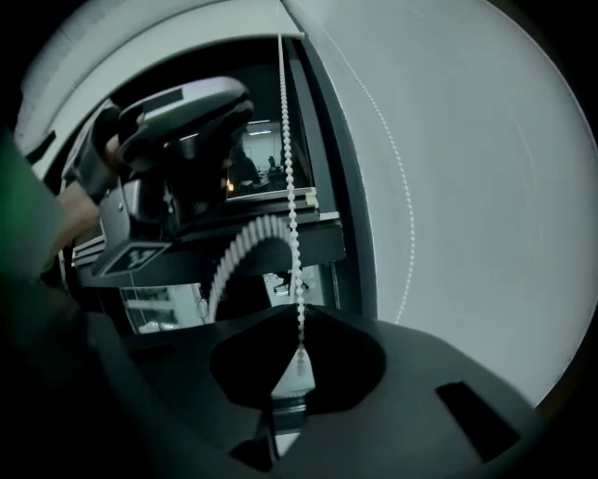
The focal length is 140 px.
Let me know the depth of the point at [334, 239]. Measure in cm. It's about 24.5 centimeters away.
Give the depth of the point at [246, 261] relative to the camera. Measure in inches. Estimated at 8.8 inches.
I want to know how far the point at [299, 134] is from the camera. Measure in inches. Maybe 9.1 inches.
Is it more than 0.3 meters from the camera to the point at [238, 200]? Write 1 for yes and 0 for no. 0
